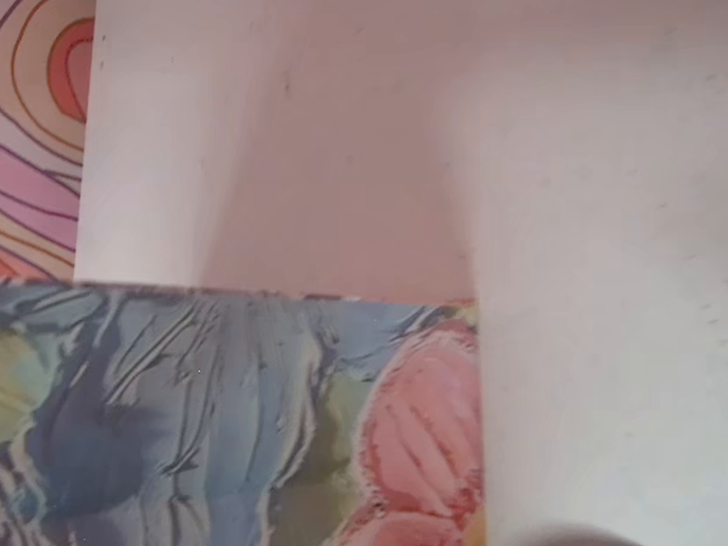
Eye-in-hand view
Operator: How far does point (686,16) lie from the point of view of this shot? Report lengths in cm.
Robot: 18.4 centimeters.
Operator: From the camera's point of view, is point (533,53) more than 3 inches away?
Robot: Yes.
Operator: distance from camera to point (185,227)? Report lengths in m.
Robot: 0.381 meters.
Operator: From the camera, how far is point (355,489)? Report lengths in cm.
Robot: 16.6 centimeters.
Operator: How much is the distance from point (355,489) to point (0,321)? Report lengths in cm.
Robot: 10.4 centimeters.
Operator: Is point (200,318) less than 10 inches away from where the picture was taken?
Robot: Yes.
